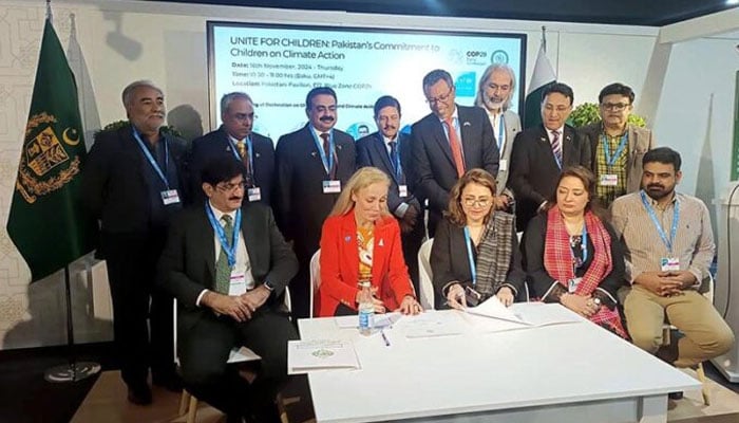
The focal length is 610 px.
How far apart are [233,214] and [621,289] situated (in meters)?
2.05

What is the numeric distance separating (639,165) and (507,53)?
4.12 ft

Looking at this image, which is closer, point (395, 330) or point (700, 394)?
point (395, 330)

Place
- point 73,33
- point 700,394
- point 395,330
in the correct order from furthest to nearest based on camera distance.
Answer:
point 73,33 → point 700,394 → point 395,330

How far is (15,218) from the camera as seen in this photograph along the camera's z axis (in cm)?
341

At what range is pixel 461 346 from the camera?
2.06 meters

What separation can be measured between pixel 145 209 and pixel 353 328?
1.53m

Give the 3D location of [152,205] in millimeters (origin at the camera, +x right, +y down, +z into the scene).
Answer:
(-1146, -31, 3213)

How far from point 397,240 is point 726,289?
82.9 inches

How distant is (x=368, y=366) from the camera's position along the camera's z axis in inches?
73.9

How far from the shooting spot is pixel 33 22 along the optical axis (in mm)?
3822

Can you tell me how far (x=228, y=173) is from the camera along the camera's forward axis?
2.74 meters

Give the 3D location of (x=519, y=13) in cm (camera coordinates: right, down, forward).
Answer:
(117, -153, 471)

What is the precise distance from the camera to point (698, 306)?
3.09m

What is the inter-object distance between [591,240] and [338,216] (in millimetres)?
1258

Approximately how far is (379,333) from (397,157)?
1.73 meters

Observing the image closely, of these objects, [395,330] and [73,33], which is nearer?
[395,330]

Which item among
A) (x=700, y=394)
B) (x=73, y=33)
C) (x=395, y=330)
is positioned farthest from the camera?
(x=73, y=33)

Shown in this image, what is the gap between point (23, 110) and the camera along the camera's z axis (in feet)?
12.7

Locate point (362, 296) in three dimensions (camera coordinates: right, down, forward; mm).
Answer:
(-30, 369, 2643)

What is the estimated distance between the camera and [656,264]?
316 cm

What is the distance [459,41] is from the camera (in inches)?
169

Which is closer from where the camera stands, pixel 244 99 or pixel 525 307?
pixel 525 307
